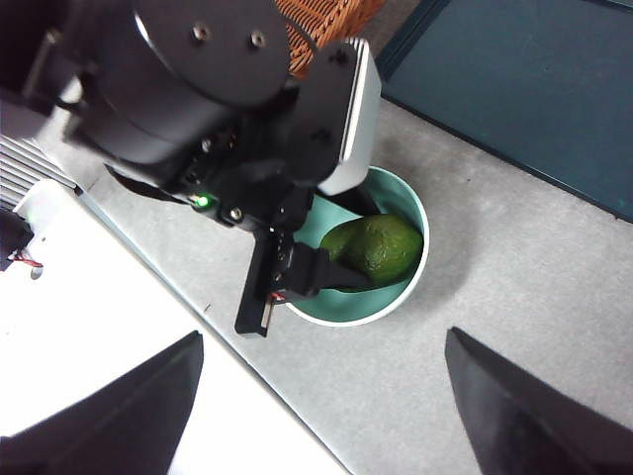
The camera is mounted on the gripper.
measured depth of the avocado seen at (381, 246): 30.8 cm
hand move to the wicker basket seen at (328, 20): 0.4 cm right, then 10.5 cm up, then 31.2 cm forward
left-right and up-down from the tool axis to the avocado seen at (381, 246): 3.9 cm right, then 4.6 cm down
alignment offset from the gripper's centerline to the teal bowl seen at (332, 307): 0.6 cm right, then 9.7 cm down
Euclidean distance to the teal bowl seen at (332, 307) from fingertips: 20.9 cm
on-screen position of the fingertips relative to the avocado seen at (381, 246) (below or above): below
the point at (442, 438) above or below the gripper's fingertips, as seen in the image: below
